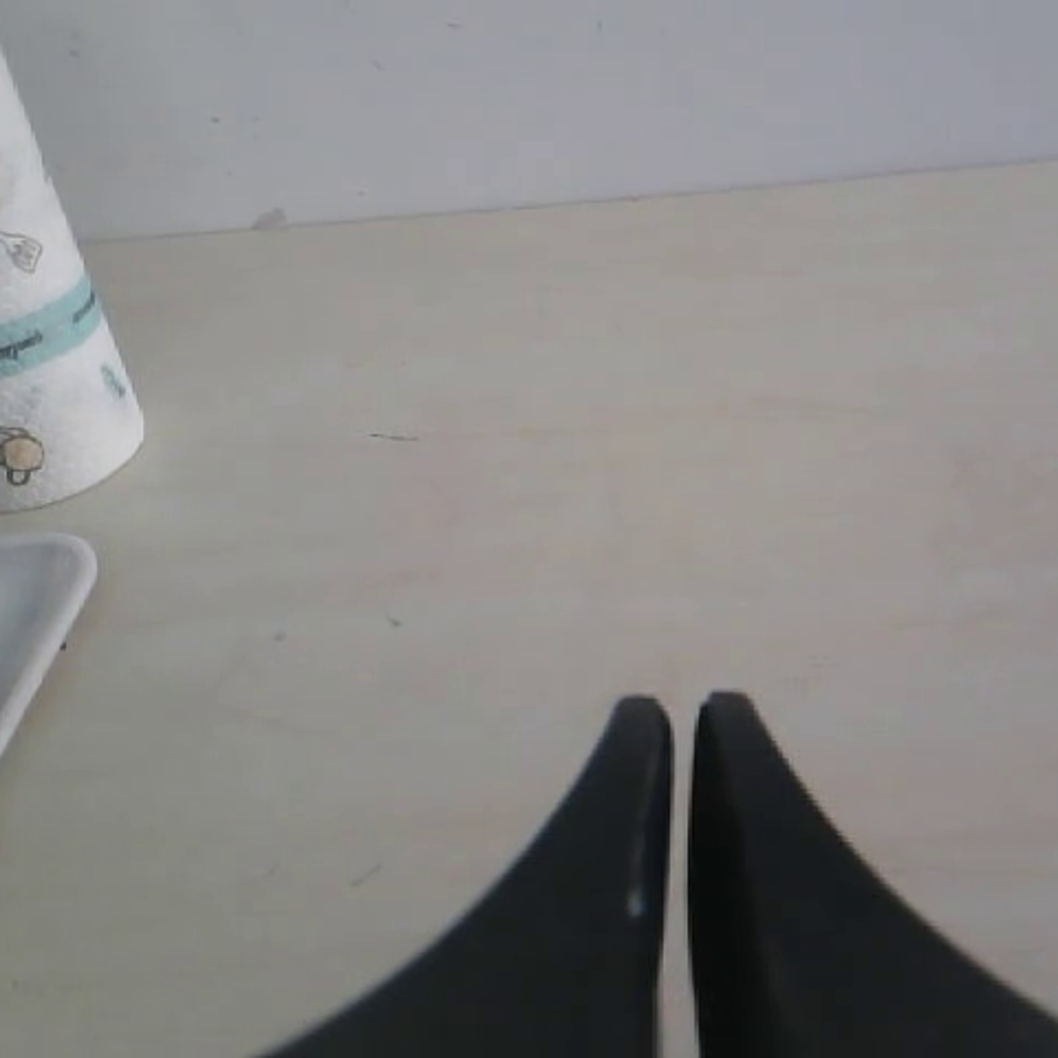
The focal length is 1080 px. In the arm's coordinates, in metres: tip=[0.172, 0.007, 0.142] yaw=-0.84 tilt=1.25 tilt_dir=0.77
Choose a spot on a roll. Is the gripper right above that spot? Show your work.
Roll: pixel (45, 364)
Going straight down, the gripper lands: below the picture
Error right in the picture ≈ -0.258 m
Error up in the picture ≈ 0.283 m
Picture right, in the arm's axes = (cos(yaw), sin(yaw)) = (cos(-0.84), sin(-0.84)) = (0.667, -0.745)
Picture up, in the arm's axes = (-sin(yaw), cos(yaw)) = (0.745, 0.667)
Move = error right · picture right + error up · picture up = -0.258 · (0.667, -0.745) + 0.283 · (0.745, 0.667) = (0.039, 0.381) m
Target = tip + move = (0.172, 0.007) + (0.039, 0.381) = (0.211, 0.388) m
Distance to move = √(0.039² + 0.381²) = 0.383 m
Lined up (within 0.02 m)? 0.383 ≥ 0.02, so no
